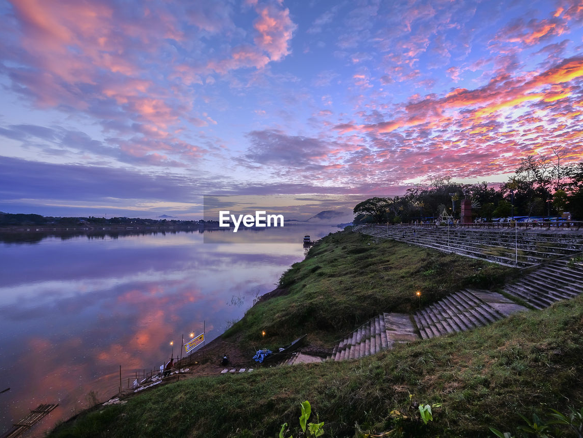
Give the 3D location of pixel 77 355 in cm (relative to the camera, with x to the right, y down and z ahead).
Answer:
(-1340, 860, 1697)

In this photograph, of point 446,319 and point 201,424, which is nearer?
point 201,424

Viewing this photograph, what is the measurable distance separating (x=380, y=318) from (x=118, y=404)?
12612 millimetres

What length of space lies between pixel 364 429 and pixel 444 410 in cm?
155

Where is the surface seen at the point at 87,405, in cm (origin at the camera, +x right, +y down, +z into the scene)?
(-936, 861, 1239)

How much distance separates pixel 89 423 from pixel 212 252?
2218 inches

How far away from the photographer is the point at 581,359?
4.98m

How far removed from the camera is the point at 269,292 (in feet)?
94.3

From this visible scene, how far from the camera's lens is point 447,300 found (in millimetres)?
13787

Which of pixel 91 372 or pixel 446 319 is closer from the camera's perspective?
pixel 446 319

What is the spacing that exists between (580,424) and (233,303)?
89.6 ft

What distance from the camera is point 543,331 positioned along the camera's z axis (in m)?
6.64

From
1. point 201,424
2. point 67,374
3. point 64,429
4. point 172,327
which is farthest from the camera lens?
point 172,327

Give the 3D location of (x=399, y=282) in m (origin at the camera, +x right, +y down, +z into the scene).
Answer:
(7.59, 4.48, 17.82)

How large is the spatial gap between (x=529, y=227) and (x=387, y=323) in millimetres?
23141

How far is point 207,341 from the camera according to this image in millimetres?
18754

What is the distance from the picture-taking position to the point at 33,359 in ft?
54.2

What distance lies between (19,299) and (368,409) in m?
37.4

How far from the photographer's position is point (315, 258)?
1640 inches

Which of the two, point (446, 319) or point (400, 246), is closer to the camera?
point (446, 319)

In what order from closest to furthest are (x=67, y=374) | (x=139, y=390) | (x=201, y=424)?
(x=201, y=424), (x=139, y=390), (x=67, y=374)

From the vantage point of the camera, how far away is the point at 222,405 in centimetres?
836

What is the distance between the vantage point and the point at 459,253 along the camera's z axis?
20.0m
